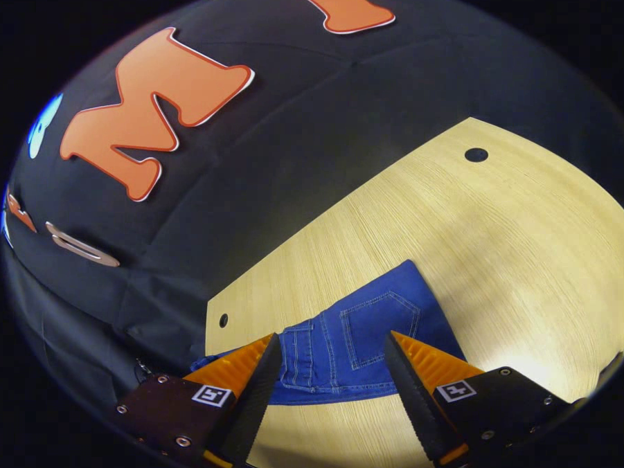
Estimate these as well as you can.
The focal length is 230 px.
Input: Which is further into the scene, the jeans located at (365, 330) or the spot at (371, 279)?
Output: the spot at (371, 279)
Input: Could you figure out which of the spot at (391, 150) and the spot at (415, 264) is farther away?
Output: the spot at (391, 150)
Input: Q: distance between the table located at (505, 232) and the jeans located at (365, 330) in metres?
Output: about 0.280 m
